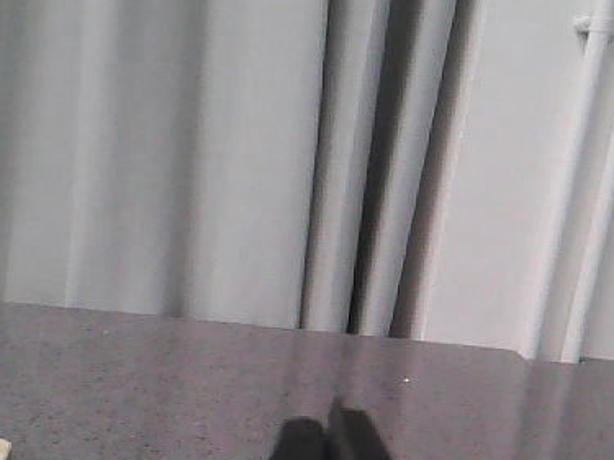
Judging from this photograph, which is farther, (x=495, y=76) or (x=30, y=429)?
(x=495, y=76)

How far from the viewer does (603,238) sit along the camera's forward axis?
838 millimetres

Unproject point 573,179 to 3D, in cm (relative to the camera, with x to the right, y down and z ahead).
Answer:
(27.6, -5.2, 82.3)

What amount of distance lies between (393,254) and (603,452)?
11.55 inches

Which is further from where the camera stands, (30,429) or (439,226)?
(439,226)

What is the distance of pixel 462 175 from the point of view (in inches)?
32.37

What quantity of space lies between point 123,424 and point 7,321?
0.229 m

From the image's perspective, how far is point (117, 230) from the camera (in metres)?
0.793

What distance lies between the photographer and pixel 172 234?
31.87 inches

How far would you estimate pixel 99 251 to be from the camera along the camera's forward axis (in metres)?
0.792

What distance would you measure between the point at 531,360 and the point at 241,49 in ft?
1.440

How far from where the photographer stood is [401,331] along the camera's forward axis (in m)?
0.871

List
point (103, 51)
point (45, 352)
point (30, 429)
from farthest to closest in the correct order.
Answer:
point (103, 51)
point (45, 352)
point (30, 429)

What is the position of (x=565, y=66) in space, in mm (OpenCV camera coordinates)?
(263, -166, 814)

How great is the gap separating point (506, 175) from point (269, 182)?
247 millimetres

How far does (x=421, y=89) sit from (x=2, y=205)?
43.0 centimetres

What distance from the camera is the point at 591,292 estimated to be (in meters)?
0.849

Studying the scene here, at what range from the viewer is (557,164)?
0.831 m

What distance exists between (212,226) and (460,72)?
298 mm

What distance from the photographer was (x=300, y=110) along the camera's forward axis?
0.779 m

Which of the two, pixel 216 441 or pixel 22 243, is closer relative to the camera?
pixel 216 441

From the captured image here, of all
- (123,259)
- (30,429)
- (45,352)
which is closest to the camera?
(30,429)

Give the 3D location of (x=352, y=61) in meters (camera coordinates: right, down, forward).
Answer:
(0.045, -0.163, 0.779)
